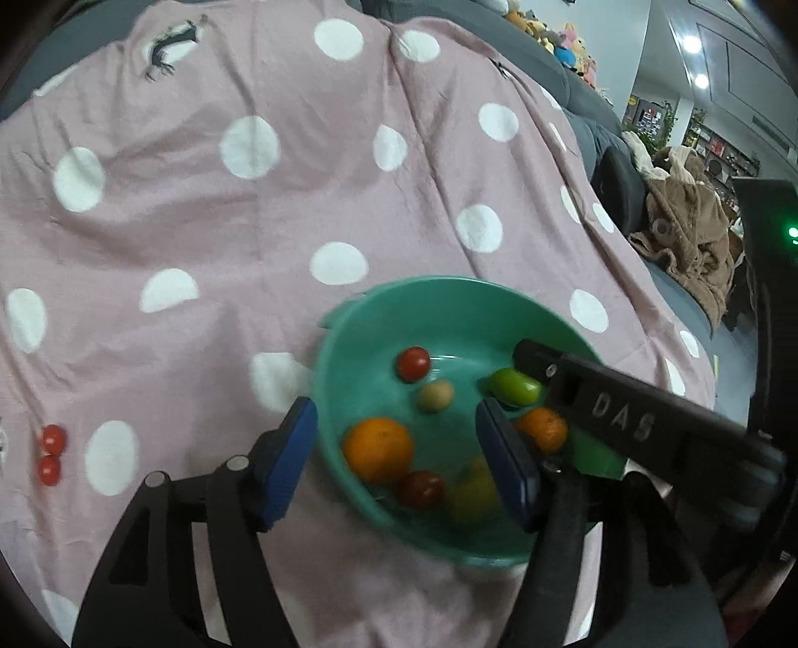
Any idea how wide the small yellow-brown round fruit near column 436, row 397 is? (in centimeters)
2.8 centimeters

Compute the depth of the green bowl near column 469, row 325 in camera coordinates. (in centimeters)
26.0 centimeters

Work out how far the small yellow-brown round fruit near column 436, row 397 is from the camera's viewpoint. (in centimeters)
22.8 centimeters

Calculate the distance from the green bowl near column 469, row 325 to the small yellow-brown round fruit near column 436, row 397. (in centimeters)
7.1 centimeters

